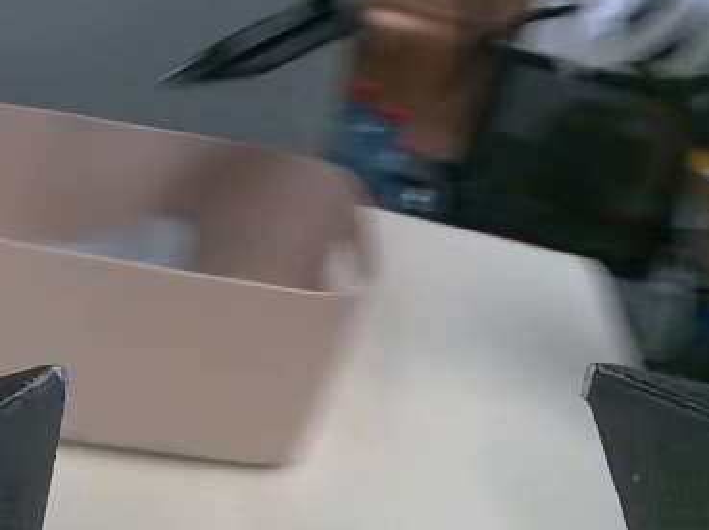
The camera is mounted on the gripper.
Checking point x=33, y=502 against point x=694, y=8, the one with less depth is point x=33, y=502.
Comparing point x=604, y=373 and point x=14, y=448, the smaller distance from the camera belongs to point x=14, y=448.
Point x=658, y=500 has a depth from the camera of 8.6 centimeters.
Point x=337, y=296 is at a depth of 29.2 centimeters.
Along the camera's viewing axis, point x=308, y=392 is 32.7 centimeters out.
